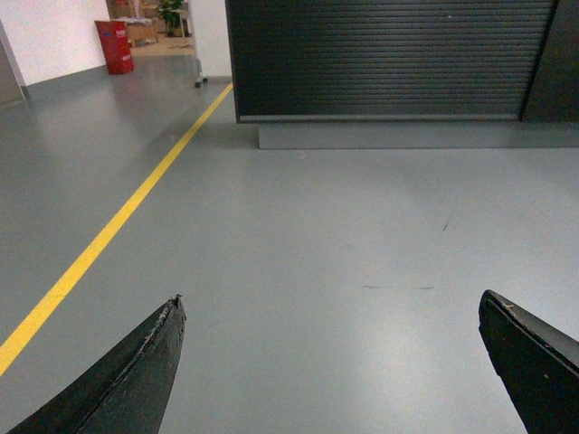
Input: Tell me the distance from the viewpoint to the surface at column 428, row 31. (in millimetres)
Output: Seen from the camera, the surface at column 428, row 31 lies at a depth of 1495 millimetres.
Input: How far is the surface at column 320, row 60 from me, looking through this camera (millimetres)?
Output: In camera coordinates, the surface at column 320, row 60 has a depth of 1544 millimetres.
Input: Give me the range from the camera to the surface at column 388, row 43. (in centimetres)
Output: The depth of the surface at column 388, row 43 is 151.6 centimetres.
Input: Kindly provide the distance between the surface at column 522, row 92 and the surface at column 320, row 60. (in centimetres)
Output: Straight-line distance, the surface at column 522, row 92 to the surface at column 320, row 60: 92.3 centimetres.
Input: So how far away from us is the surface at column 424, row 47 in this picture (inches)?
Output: From the viewpoint of this photo, the surface at column 424, row 47 is 60.1 inches away.
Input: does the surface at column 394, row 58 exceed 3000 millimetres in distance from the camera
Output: No.
